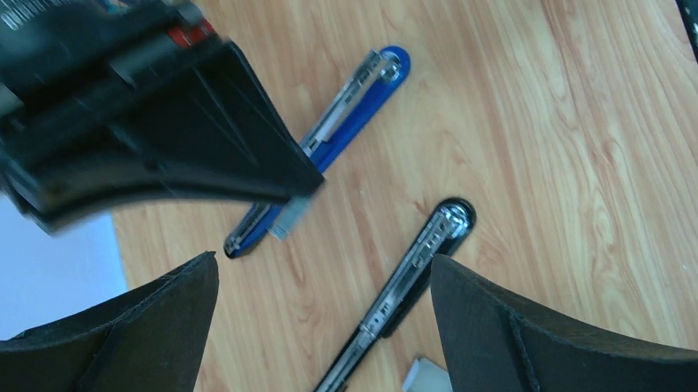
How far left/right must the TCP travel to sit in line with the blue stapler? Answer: Right: 50 millimeters.
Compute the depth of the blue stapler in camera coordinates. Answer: 342 millimeters.
